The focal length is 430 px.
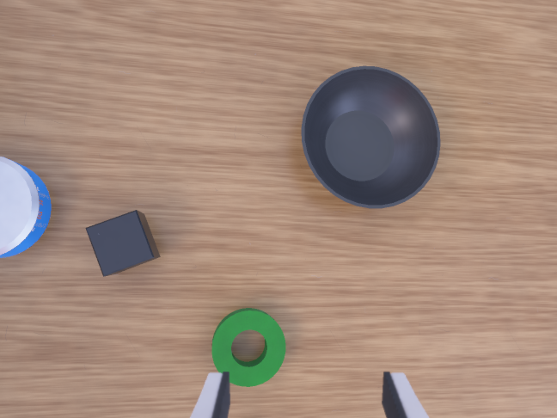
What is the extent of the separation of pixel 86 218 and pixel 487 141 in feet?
1.35

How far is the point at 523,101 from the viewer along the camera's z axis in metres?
0.47

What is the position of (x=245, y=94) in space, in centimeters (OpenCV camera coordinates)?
(-3.3, -11.3, 42.1)

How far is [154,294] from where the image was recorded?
1.277 ft

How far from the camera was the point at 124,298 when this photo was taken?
38.5 centimetres

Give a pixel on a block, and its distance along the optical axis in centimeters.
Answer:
(122,242), 34.9 centimeters

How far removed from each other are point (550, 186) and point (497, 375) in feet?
0.69

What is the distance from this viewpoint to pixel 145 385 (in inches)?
14.98

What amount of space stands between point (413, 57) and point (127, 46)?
0.29 metres

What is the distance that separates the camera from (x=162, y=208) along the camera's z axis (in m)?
0.40

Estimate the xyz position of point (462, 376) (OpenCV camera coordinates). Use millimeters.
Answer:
(184, 167, 424)

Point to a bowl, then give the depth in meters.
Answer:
(370, 137), 0.431 meters

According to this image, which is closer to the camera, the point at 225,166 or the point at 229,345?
the point at 229,345

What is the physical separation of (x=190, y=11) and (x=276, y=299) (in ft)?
0.96

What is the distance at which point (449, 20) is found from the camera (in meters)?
0.46

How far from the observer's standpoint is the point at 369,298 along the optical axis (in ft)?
1.37

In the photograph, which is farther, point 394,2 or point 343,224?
point 394,2

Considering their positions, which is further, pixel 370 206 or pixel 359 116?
pixel 359 116

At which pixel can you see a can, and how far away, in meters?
(8, 207), 0.346 meters

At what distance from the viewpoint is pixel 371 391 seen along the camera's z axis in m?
0.41
